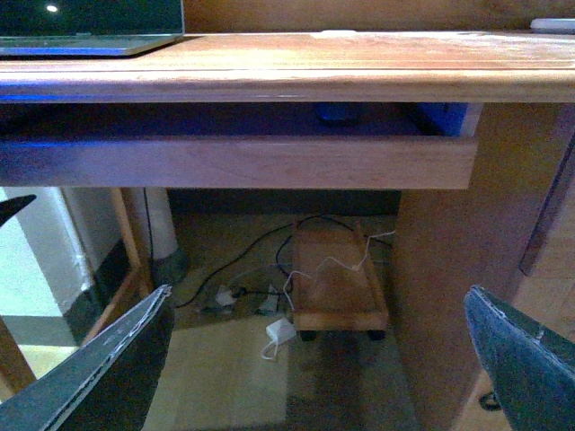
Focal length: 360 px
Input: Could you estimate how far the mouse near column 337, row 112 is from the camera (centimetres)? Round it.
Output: 33
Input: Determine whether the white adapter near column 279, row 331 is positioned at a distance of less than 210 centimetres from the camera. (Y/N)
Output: Y
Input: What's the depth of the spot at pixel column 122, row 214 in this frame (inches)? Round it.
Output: 41
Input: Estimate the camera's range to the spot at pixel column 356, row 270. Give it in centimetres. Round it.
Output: 113
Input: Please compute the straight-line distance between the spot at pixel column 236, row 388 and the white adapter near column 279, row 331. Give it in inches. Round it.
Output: 7
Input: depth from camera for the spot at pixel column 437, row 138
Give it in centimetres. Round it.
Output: 32
